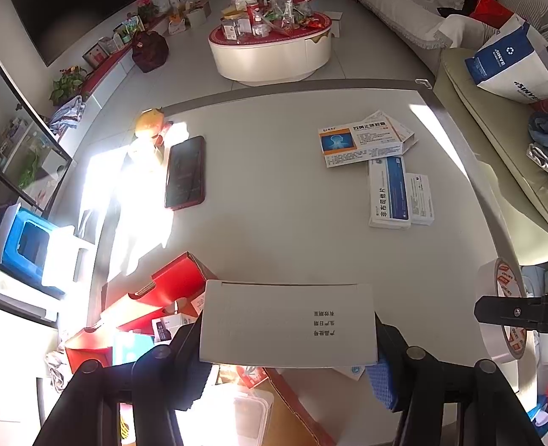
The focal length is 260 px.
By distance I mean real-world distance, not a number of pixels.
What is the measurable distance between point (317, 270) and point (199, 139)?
13.64 inches

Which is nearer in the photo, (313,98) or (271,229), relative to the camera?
(271,229)

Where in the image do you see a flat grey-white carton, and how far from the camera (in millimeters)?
(289,324), 84 millimeters

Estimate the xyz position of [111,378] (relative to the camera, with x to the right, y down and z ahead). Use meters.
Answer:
(-0.056, 0.052, 0.063)

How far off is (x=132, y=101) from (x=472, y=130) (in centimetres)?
222.2

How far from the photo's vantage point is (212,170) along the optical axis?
1.397 feet

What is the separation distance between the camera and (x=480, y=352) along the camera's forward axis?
0.19 meters

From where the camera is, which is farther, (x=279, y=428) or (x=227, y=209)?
(x=227, y=209)

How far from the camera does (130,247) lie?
1.273ft

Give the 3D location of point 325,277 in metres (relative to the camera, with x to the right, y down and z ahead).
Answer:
(0.058, 0.062, 0.285)

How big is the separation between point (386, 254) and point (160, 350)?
0.27 meters

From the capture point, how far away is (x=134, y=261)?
0.37m

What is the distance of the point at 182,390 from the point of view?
67 millimetres

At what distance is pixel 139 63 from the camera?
1999 mm

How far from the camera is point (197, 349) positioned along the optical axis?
0.270 ft

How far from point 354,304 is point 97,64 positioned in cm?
307.2

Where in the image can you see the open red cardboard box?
(172, 284)

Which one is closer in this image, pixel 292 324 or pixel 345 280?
pixel 292 324

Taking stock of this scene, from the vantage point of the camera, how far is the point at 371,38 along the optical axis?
156.6 centimetres
